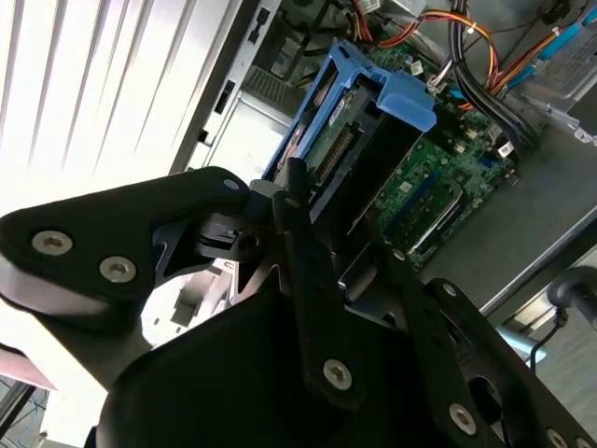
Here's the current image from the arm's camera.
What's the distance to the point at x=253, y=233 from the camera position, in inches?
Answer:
4
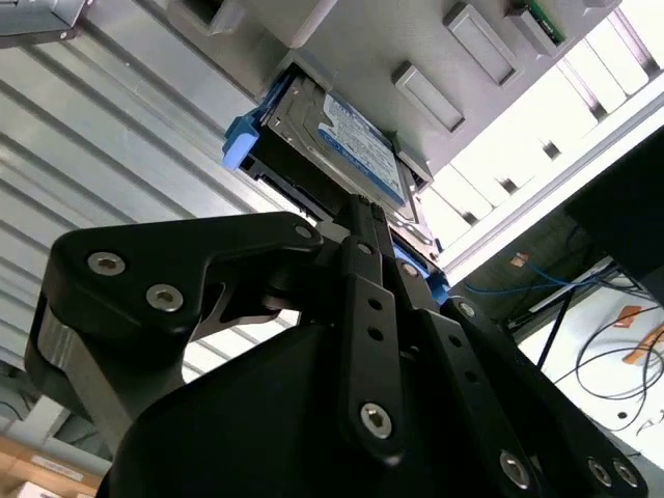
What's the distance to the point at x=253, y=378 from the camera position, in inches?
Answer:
3
